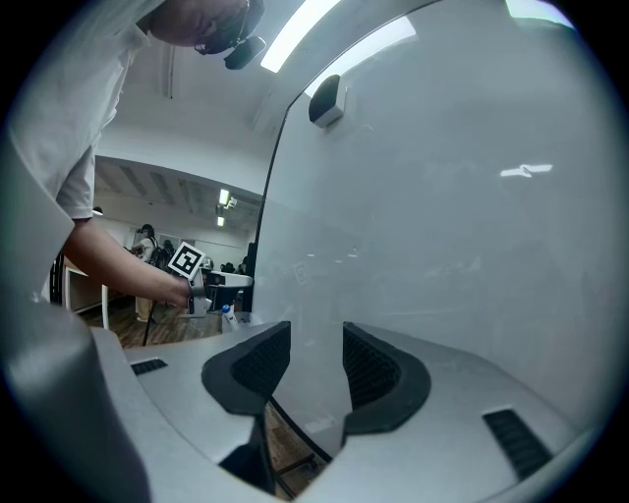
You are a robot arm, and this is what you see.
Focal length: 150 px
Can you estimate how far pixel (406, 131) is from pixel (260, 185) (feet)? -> Approximately 7.7 feet.
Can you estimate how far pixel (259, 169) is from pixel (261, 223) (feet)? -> Approximately 7.3 feet.
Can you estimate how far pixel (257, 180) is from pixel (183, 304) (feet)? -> Approximately 7.3 feet.
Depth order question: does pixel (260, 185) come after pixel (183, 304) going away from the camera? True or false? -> True.
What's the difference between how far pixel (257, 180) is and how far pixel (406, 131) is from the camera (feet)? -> Approximately 6.4 feet.
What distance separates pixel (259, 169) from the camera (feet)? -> Approximately 6.8 feet.
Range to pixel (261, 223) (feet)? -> Approximately 1.1 feet.
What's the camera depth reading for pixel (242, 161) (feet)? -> Approximately 6.3 feet.
